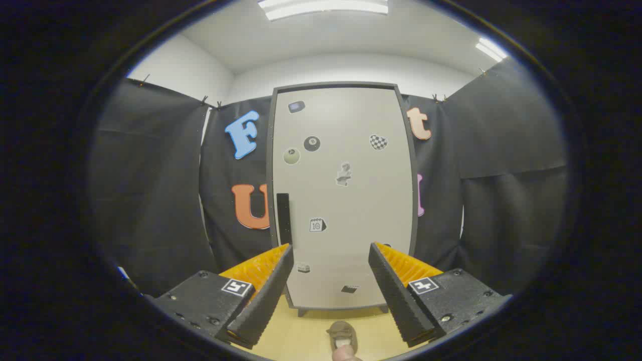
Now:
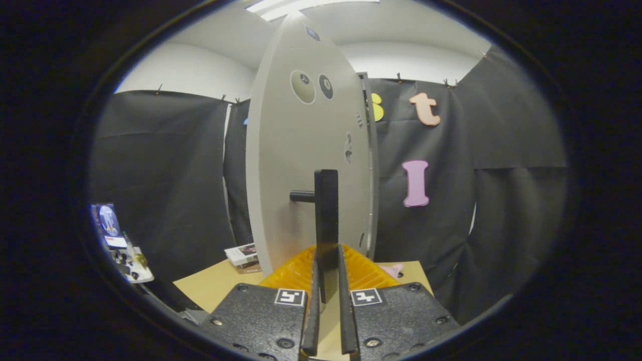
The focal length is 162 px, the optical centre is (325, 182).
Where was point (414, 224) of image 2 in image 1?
hidden
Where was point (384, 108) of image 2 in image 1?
hidden
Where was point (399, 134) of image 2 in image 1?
hidden
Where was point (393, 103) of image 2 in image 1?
hidden
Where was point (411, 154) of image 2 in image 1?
hidden
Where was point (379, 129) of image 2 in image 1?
hidden
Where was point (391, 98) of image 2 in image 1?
hidden
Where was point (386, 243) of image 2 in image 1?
hidden
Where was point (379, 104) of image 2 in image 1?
hidden
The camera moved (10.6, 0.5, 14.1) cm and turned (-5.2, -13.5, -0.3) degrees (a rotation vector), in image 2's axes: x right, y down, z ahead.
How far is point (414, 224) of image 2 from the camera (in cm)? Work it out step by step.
Match in image 1: hidden, so can't triangulate
Depth by eye ~ 71.9 cm
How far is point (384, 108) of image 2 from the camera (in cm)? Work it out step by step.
Match in image 1: hidden, so can't triangulate
Depth by eye ~ 74.9 cm
